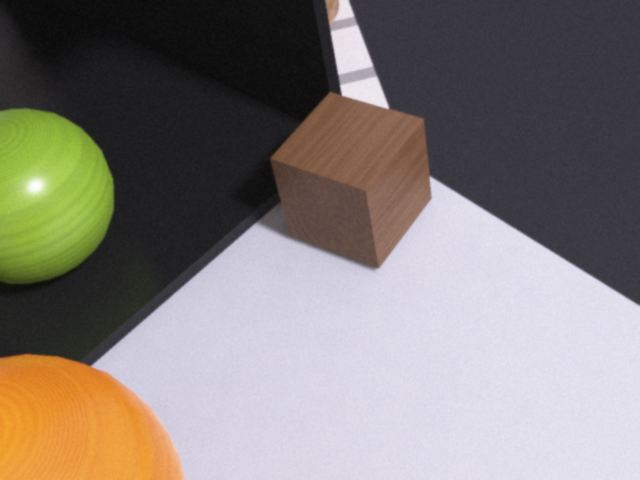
Q: Distance of the cube @ [353, 178] from camera < 60cm?
A: yes
Q: Are the camera and point [311, 142] separated by more than 10cm?
A: yes
Q: Can you measure point [495, 301] to the cube @ [353, 178]? (Unit: cm) A rough figure will do.
A: about 6cm
Q: point [171, 477] further from lens than point [290, 22]
A: no
Q: What's the 3D distance point [290, 22] to point [311, 142]? (Unit: cm) A rough figure will do.
A: about 5cm
